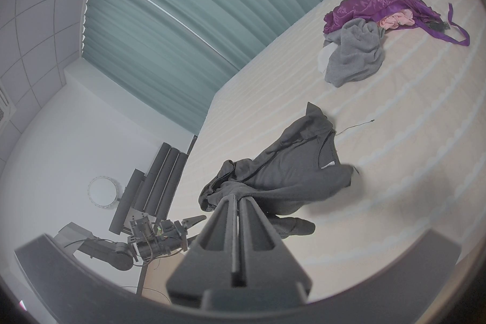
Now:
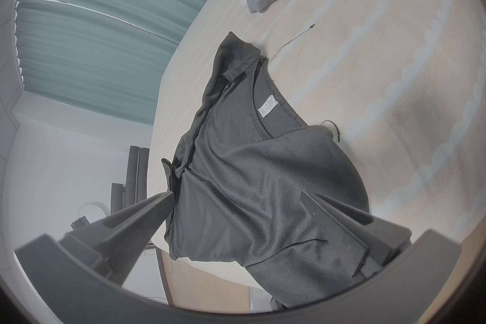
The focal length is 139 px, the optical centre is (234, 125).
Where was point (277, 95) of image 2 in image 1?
[337, 163]
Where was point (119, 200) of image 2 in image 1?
[135, 186]
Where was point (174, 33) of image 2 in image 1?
[234, 57]
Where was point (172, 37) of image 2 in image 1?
[232, 59]
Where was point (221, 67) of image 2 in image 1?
[301, 127]
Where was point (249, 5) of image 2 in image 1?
[327, 76]
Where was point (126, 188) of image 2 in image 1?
[146, 177]
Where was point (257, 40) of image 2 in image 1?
[329, 111]
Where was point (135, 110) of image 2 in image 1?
[179, 113]
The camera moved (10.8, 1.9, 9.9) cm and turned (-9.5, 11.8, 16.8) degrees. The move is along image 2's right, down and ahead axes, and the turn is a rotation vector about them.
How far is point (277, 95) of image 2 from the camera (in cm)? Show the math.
Match in image 1: (337, 163)
Lens distortion: too large to triangulate
Depth by eye ≈ 19.2 cm
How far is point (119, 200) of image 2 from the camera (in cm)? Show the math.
Match in image 1: (135, 186)
Lens distortion: too large to triangulate
Depth by eye ≈ 146.3 cm
